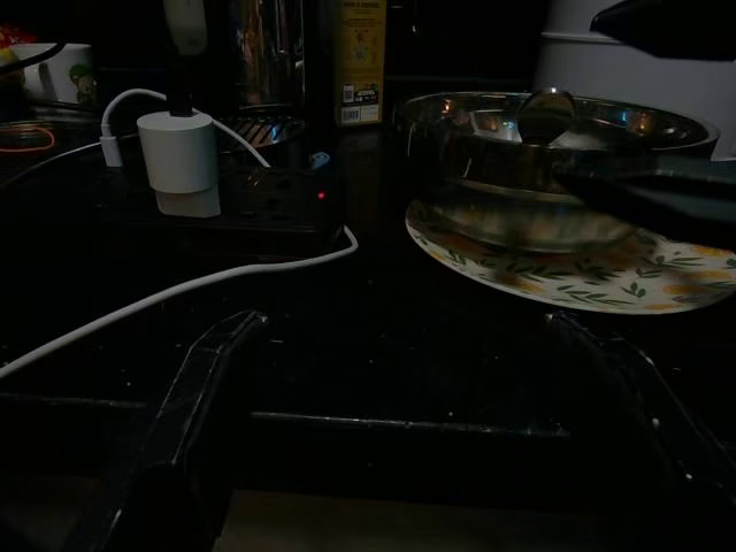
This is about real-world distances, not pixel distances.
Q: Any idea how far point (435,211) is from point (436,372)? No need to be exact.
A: I'd say 123 mm.
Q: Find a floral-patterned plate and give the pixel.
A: (599,270)
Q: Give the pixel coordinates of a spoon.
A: I can't see the spoon here.
